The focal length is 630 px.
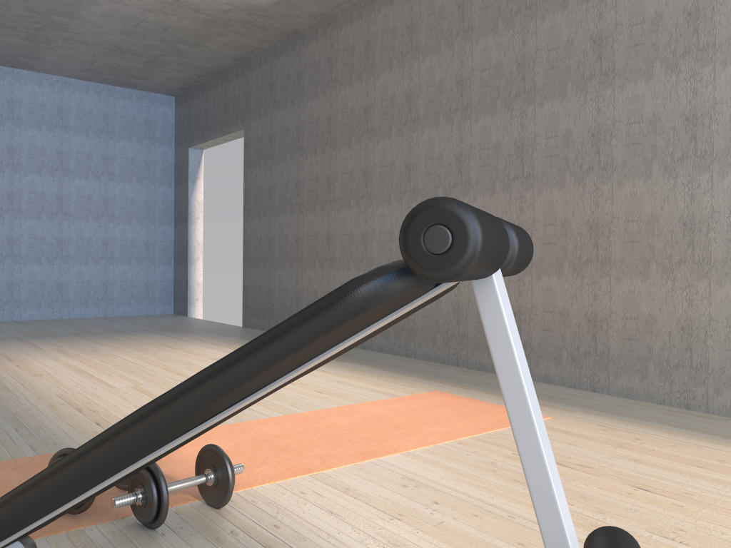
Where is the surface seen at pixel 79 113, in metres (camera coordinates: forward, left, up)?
(7.35, 3.32, 1.86)

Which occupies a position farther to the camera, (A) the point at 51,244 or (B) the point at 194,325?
(A) the point at 51,244

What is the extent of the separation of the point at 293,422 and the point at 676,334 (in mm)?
1880

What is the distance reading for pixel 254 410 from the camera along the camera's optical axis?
2.90 metres

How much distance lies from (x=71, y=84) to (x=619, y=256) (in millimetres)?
6516

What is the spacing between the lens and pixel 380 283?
67cm

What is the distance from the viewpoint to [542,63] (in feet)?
12.0

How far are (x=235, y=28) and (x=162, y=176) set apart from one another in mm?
2871

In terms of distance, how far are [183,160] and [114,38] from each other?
6.74 ft

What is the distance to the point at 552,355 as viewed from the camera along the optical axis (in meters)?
3.62

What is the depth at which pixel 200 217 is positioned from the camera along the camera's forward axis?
7.81 m

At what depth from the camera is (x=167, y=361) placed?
14.1 feet

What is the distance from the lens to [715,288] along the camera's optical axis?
9.58ft

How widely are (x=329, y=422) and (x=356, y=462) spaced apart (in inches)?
21.5

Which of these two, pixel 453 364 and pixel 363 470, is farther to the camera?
pixel 453 364

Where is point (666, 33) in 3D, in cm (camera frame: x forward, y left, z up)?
(310, -147, 118)

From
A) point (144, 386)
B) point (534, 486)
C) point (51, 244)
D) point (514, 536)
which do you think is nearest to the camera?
point (534, 486)

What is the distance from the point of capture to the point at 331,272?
534 cm

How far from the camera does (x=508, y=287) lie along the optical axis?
386cm

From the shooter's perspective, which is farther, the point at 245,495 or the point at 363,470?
the point at 363,470

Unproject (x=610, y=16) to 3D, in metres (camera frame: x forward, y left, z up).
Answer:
(3.33, -1.29, 1.35)

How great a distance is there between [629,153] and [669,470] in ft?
5.71

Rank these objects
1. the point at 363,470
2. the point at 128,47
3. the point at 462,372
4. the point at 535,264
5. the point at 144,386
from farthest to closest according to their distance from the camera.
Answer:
1. the point at 128,47
2. the point at 462,372
3. the point at 535,264
4. the point at 144,386
5. the point at 363,470
